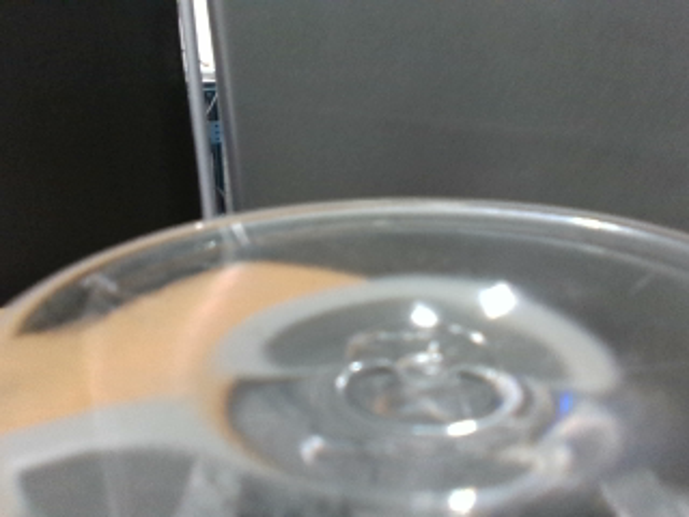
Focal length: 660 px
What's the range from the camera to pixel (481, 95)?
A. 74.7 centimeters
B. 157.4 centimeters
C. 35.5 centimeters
C. 35.5 centimeters
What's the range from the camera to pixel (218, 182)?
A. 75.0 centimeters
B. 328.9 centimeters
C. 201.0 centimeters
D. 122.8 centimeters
A. 75.0 centimeters
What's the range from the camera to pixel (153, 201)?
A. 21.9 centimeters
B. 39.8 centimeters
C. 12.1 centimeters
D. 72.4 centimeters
D. 72.4 centimeters
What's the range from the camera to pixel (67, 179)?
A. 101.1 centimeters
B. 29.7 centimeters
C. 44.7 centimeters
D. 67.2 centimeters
D. 67.2 centimeters
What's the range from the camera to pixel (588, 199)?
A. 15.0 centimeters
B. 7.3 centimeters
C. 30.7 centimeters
C. 30.7 centimeters
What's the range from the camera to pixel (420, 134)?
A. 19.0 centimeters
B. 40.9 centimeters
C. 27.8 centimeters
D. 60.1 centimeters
B. 40.9 centimeters
